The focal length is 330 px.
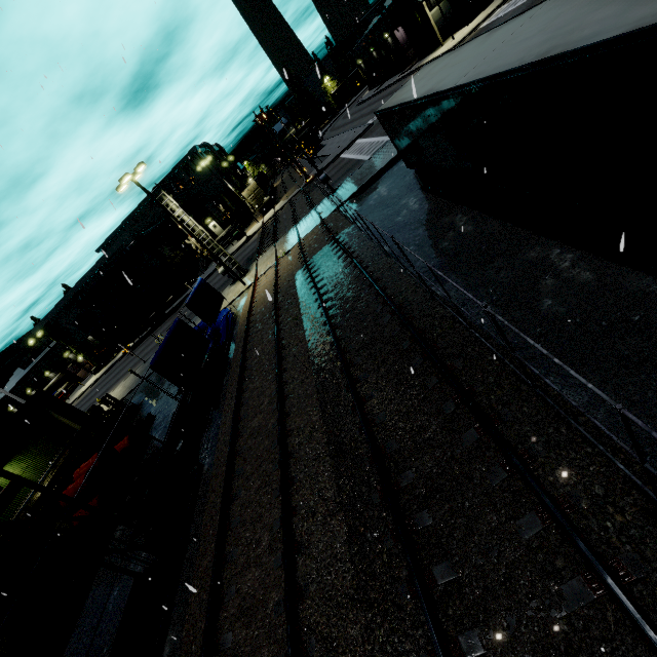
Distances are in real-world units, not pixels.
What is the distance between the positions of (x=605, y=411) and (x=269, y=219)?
41708 millimetres

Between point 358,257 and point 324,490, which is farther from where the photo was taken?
point 358,257

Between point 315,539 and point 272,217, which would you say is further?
point 272,217

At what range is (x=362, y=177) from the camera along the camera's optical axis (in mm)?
23484

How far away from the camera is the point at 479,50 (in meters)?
8.48

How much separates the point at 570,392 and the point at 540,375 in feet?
4.54

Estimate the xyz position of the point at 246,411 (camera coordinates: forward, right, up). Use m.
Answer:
(11.52, -2.86, -2.90)

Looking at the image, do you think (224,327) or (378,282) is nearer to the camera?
(378,282)

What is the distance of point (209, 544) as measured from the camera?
822 centimetres

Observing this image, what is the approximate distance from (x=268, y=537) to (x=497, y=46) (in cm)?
1214

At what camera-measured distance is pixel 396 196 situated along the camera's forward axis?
691 inches

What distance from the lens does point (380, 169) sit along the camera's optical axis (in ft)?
71.7

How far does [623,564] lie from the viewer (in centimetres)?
355

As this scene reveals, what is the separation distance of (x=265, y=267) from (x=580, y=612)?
935 inches

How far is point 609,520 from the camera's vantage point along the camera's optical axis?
3887mm

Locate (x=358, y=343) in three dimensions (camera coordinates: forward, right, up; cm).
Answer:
(979, 90, -44)

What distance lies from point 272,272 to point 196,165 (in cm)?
5921

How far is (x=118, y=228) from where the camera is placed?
7044cm

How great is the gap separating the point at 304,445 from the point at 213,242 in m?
21.7

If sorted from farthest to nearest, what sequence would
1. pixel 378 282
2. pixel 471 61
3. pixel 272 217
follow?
pixel 272 217 → pixel 378 282 → pixel 471 61

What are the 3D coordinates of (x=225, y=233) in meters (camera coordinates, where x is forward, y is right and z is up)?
(53.56, -16.82, 15.48)

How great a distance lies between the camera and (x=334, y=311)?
12250 mm

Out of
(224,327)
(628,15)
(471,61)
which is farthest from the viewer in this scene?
(224,327)
